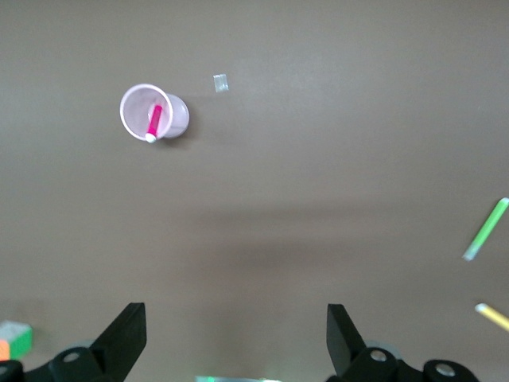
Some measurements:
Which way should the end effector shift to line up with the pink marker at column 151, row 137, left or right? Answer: left
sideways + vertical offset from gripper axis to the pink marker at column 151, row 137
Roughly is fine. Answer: 16 cm left / 13 cm up
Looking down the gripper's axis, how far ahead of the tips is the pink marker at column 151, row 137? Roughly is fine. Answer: 35 cm
